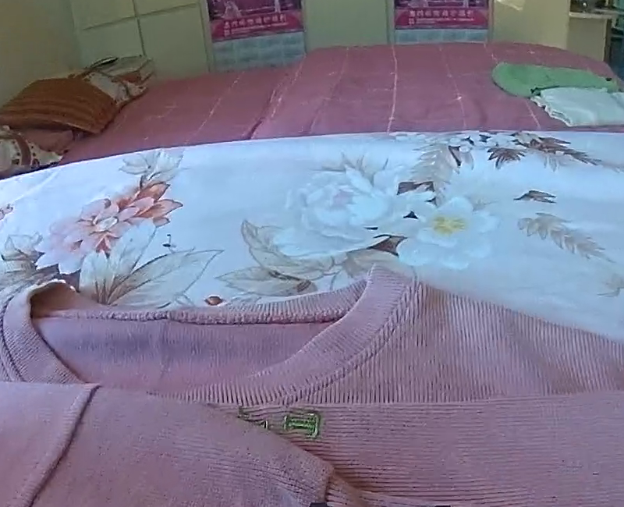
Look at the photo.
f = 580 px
- Find the real distance, not the image one, between the point at <385, 107> and the point at <467, 168>. Measure in centimeters. Round it. Number only.
= 93
- Which is nearest the camera out of the point at <253, 215> and the point at <253, 349>?
= point at <253, 349>
- Estimate depth: the point at <385, 107>. Measure in centimeters. Round it. Number only.
= 124
- Which has more distance from the camera: the point at <270, 498> or the point at <387, 149>?
= point at <387, 149>
